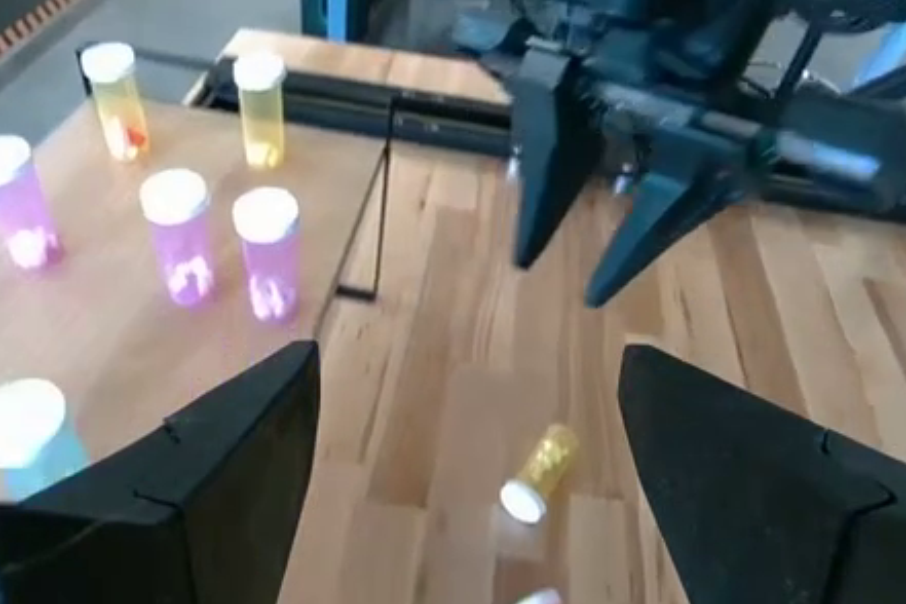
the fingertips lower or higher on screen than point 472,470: higher
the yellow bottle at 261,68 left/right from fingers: left by 9.8 centimetres
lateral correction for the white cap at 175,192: left by 11.5 centimetres
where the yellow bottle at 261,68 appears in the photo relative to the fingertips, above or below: above
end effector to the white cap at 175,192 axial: 17.5 centimetres
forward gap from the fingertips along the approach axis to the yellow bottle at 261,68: 27.4 centimetres
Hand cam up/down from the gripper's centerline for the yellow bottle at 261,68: up
